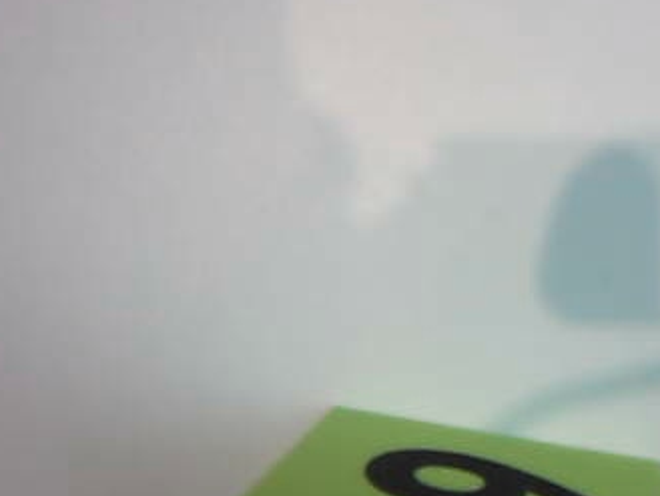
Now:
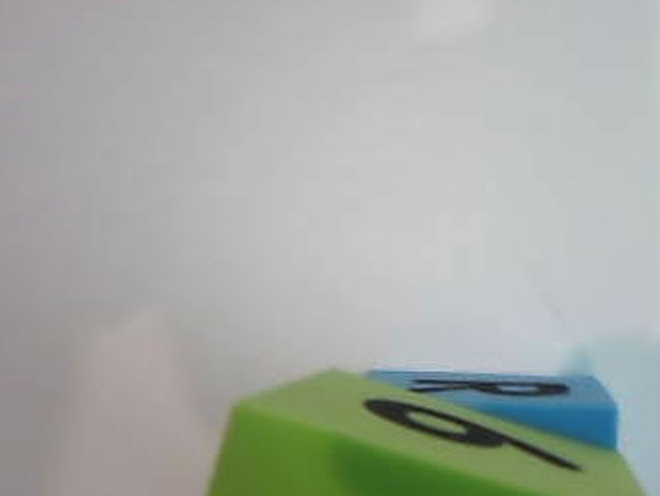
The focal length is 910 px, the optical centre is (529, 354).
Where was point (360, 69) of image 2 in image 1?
out of view
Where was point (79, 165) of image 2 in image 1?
out of view
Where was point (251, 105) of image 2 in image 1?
out of view
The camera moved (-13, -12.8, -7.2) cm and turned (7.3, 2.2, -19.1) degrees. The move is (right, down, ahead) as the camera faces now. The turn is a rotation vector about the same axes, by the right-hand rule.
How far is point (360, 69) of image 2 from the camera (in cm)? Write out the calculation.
Match in image 1: out of view, so can't triangulate
Depth ≈ 19.8 cm
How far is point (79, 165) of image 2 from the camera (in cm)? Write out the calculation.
Match in image 1: out of view, so can't triangulate
Depth ≈ 20.1 cm
